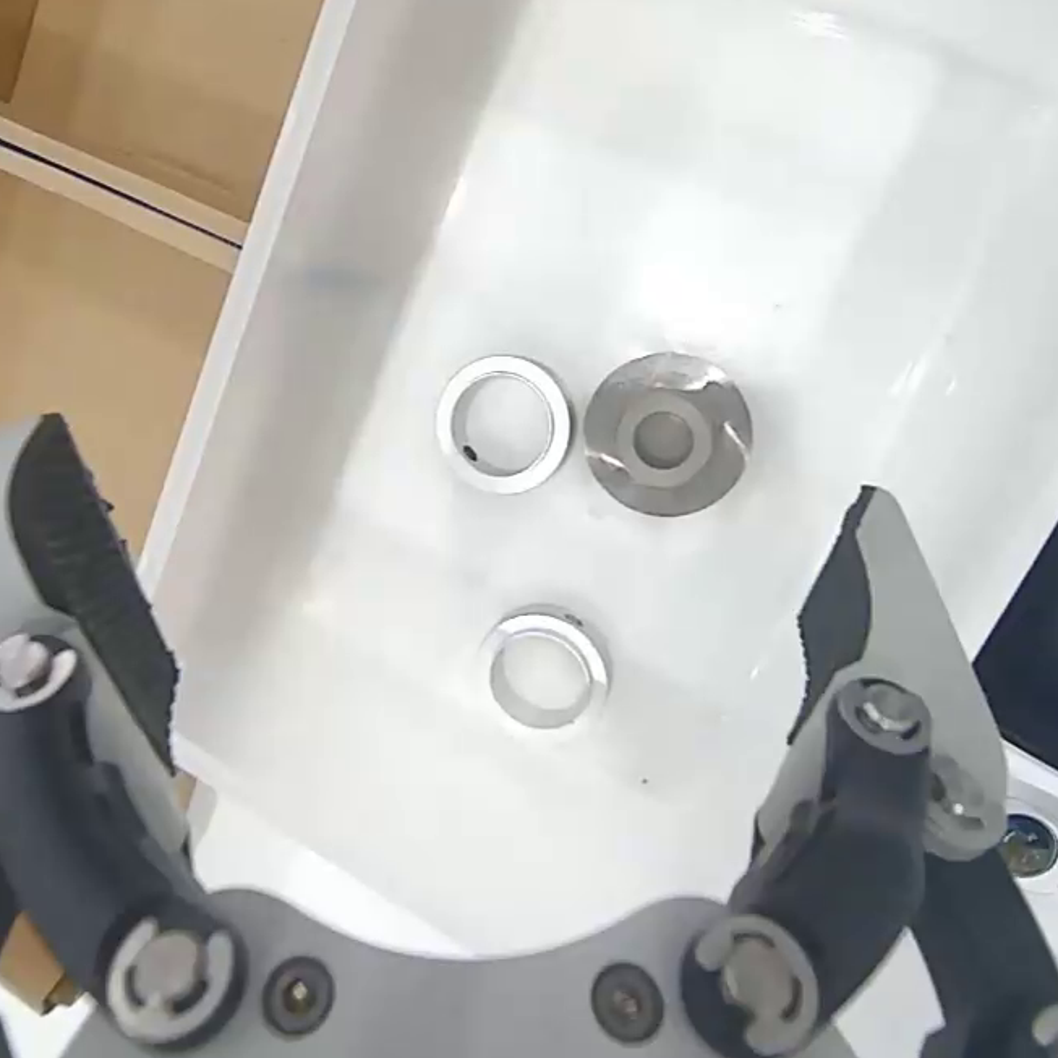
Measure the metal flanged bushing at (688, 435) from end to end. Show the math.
Physical size ≈ 5.4 cm
Endpoints: (584, 435), (750, 435)
Size in the image = 750 − 584 = 166 px
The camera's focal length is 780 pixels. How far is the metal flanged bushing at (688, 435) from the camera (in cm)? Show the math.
Depth = focal length × physical size ÷ size in the image = 780 × 5.4 ÷ 166 = 25.4 cm
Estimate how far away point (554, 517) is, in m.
0.286
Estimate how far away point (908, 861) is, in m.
0.069
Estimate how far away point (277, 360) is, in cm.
23.6
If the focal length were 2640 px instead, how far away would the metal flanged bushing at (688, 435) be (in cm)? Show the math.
Depth = focal length × physical size ÷ size in the image = 2640 × 5.4 ÷ 166 = 85.9 cm
